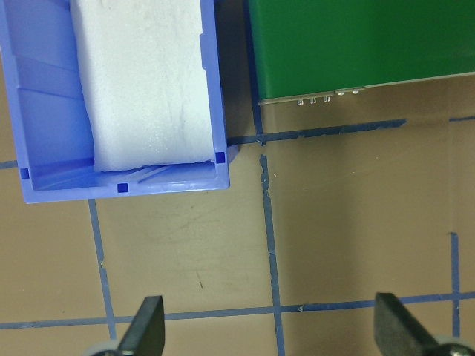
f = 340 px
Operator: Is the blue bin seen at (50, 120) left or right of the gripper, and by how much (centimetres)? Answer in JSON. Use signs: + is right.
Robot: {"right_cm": -21.4}
